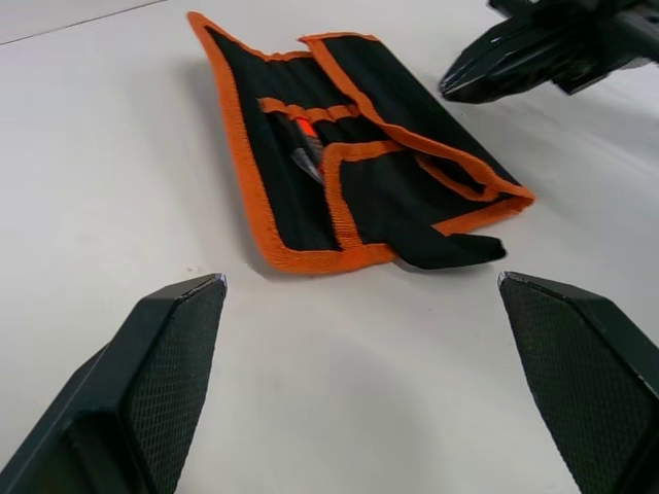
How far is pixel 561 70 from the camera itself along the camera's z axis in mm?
199

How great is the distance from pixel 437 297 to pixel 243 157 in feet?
0.355

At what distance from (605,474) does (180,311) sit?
0.248 ft

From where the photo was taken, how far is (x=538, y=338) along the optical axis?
3.34 inches

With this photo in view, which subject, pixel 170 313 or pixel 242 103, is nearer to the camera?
pixel 170 313

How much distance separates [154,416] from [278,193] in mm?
128

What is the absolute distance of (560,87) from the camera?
8.55 inches

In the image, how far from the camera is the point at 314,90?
0.247m

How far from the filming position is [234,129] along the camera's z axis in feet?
0.631

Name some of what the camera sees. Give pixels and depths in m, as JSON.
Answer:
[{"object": "roll", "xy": [350, 154], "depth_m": 0.208}, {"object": "slim tweezer", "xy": [308, 154], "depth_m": 0.202}]

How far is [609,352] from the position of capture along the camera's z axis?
0.207 ft

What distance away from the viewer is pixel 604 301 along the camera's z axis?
0.073 metres

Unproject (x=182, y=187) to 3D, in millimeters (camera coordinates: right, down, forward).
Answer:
(-73, -29, 201)

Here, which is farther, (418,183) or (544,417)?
(418,183)

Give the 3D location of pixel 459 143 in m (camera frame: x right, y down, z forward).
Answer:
(0.073, -0.057, 0.227)

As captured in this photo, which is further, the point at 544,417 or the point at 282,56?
the point at 282,56

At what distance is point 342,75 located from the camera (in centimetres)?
25.2

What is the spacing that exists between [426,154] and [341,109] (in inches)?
2.25
